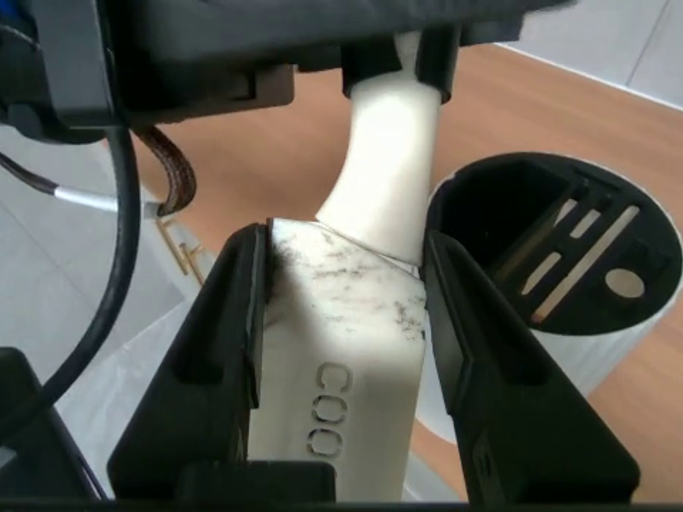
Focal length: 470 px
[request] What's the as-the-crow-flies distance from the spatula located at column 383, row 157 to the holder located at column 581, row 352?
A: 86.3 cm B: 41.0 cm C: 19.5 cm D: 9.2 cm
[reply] C: 19.5 cm
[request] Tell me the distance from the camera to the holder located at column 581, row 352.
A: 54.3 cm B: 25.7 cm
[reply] B: 25.7 cm
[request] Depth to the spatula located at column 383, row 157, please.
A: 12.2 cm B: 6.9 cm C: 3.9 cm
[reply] A: 12.2 cm
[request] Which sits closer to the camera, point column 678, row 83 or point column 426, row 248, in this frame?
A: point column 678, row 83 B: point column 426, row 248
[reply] B: point column 426, row 248
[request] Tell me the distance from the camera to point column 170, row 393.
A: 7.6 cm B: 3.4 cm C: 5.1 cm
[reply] A: 7.6 cm
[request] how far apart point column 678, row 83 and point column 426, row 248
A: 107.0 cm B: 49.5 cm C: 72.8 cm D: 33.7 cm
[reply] C: 72.8 cm
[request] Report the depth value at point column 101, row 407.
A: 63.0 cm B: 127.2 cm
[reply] B: 127.2 cm
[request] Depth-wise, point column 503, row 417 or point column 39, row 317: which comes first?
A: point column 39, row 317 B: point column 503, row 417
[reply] B: point column 503, row 417
